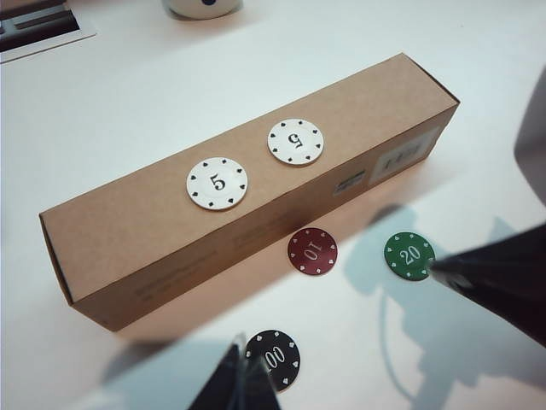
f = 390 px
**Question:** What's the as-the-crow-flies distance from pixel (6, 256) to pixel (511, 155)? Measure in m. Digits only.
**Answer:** 0.425

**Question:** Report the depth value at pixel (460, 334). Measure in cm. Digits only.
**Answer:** 27.6

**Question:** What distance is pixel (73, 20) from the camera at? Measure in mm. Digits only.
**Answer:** 410

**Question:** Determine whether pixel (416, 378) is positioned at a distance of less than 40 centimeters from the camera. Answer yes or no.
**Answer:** yes

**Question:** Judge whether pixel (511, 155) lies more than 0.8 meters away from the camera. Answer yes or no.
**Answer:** no

